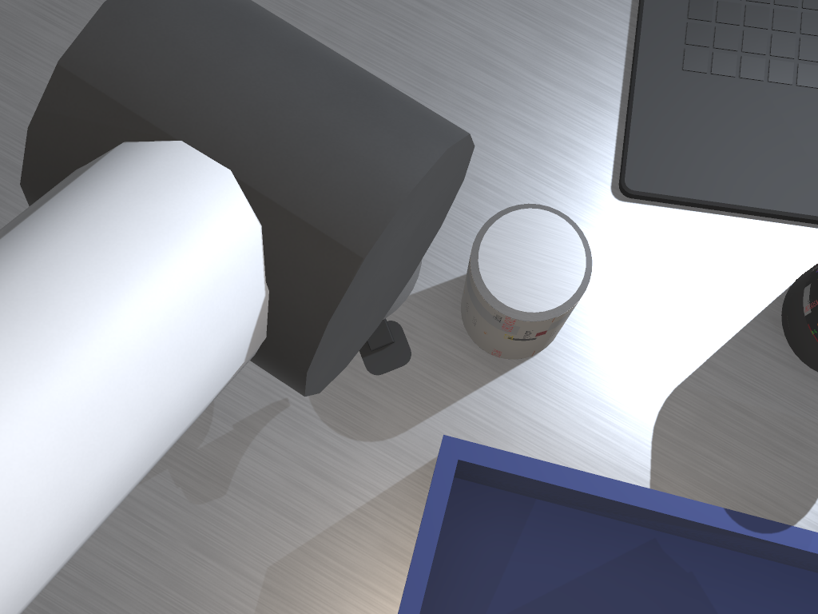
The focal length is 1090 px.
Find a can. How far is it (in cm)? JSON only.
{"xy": [524, 280], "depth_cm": 58.3}
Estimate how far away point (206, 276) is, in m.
0.303
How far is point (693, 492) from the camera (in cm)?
67.8
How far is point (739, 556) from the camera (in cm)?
66.6
